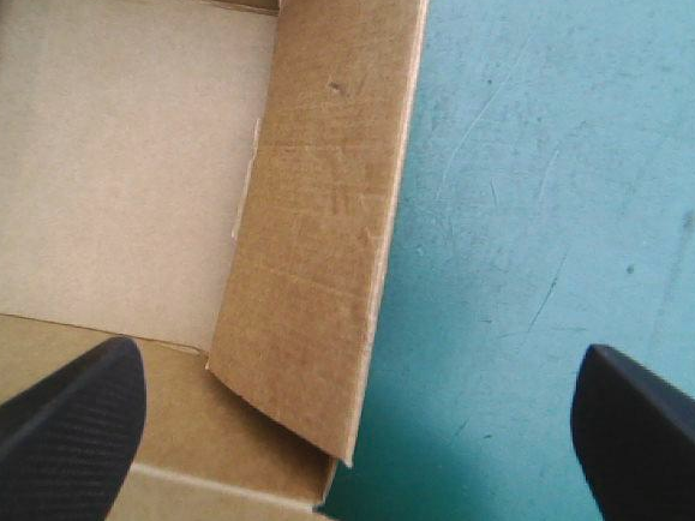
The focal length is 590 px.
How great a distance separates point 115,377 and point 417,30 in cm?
13.8

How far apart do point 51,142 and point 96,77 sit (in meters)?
0.042

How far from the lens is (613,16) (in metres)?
0.296

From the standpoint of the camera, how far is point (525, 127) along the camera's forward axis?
29.8 centimetres

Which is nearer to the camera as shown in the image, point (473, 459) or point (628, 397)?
point (628, 397)

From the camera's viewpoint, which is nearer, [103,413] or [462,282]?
[103,413]

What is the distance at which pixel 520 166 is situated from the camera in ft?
0.978

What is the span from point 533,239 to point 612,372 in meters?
0.198

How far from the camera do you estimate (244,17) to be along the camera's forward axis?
1.004 ft

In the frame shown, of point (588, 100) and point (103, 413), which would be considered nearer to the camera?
point (103, 413)

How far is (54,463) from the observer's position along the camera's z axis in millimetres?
92

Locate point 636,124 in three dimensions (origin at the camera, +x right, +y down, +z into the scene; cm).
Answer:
(14.5, -6.8, 29.5)

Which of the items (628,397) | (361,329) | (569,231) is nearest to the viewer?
(628,397)

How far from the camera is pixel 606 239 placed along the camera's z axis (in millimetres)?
295

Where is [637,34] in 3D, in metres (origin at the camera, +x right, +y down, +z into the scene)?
(0.147, -0.115, 0.295)

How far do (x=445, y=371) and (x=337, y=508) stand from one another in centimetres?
8.6

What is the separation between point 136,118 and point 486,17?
19.0 cm

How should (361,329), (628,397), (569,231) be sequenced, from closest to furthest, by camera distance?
(628,397)
(361,329)
(569,231)

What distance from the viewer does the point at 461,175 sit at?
300 millimetres

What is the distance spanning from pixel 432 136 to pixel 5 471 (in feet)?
0.839

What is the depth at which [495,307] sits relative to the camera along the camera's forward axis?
0.298 m

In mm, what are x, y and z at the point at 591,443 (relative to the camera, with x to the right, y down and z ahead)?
(46, 35, 116)

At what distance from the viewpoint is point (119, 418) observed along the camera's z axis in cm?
11.2
